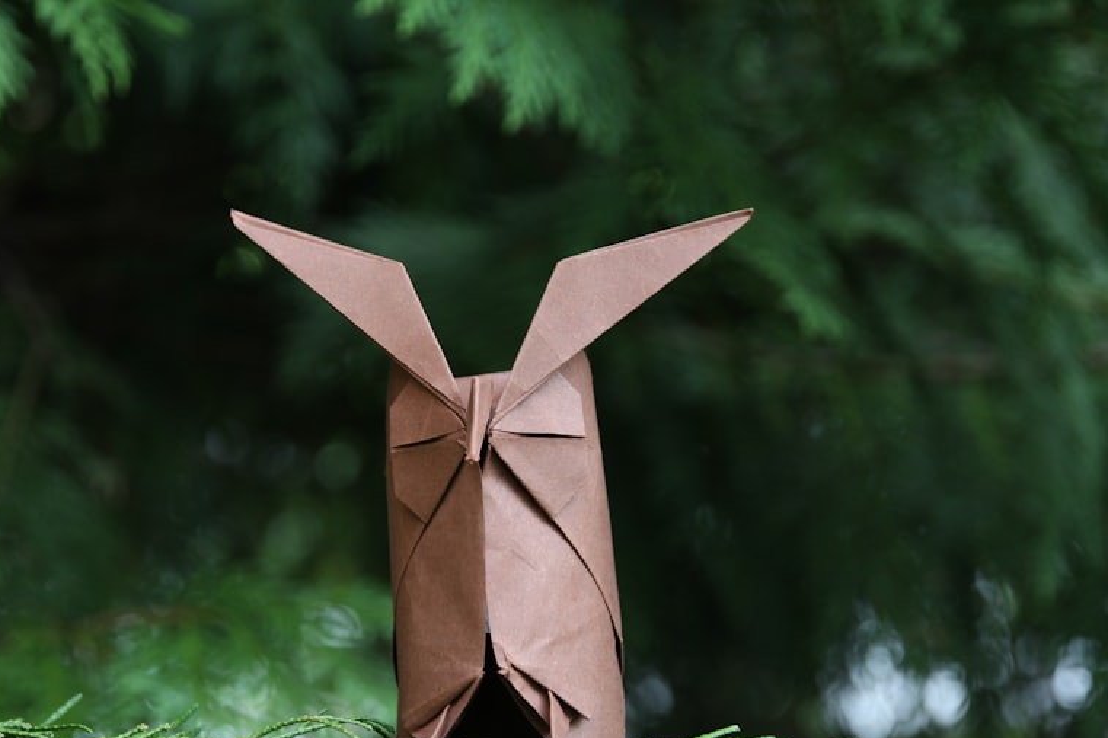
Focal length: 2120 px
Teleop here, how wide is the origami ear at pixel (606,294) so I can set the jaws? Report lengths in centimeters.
1.3 centimeters
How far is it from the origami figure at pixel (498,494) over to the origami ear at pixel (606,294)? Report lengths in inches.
1.6 inches
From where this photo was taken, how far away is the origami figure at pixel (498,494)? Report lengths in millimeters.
374 millimeters
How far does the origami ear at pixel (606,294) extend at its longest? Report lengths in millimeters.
56 millimeters
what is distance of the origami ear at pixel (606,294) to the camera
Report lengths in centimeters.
37.8 centimeters
